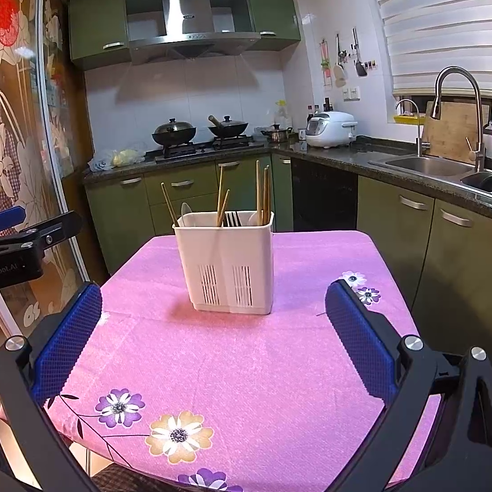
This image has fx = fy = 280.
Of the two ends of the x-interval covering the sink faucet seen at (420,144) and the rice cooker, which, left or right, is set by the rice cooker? left
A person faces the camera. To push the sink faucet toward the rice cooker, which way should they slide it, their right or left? right
